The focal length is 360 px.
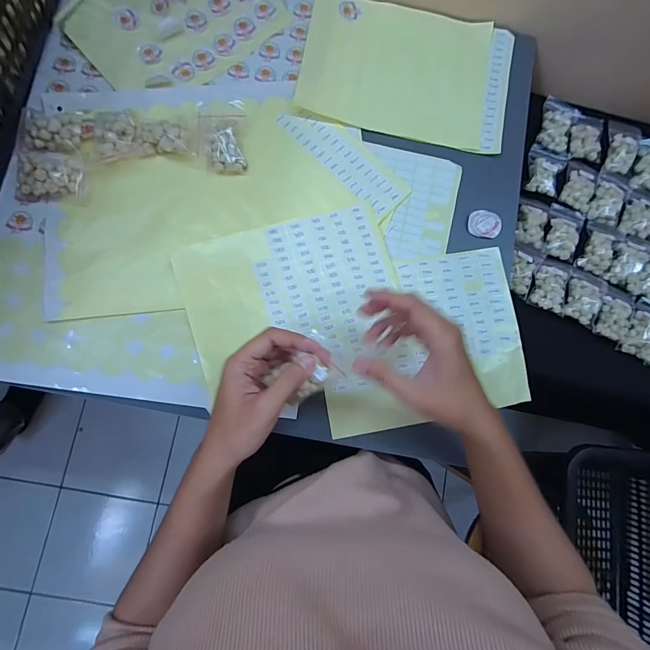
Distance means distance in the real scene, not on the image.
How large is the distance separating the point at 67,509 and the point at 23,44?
1.310 meters

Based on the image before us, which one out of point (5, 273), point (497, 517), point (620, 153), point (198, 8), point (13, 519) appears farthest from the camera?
point (13, 519)

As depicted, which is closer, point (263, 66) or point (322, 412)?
point (322, 412)

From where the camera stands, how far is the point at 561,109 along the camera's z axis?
0.483 metres

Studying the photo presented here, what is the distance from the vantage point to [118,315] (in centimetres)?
34.4

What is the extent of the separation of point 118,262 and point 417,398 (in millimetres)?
303

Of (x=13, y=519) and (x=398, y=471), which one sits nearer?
(x=398, y=471)

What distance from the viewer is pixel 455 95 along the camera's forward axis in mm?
411

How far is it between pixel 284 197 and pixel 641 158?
48.9 centimetres

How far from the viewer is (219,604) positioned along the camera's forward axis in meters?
0.208

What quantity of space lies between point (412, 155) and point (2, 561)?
1.583 m

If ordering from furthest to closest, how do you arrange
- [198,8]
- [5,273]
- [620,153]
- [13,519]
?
[13,519], [620,153], [198,8], [5,273]

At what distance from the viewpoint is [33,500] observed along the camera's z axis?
3.712 feet

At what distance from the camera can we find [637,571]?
2.446 ft

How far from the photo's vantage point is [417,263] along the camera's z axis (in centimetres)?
37.7

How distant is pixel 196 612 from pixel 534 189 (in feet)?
1.794

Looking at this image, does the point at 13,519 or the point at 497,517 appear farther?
the point at 13,519

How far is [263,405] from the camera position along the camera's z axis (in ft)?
0.841

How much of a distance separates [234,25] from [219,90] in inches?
3.42

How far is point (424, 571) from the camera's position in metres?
0.227

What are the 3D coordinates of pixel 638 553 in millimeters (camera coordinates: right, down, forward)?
(654, 477, 753)

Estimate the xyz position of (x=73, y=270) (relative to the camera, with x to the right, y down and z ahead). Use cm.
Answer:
(-24.1, -5.2, 34.6)

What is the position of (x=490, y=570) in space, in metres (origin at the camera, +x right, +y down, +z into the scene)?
(0.109, 0.162, 0.237)
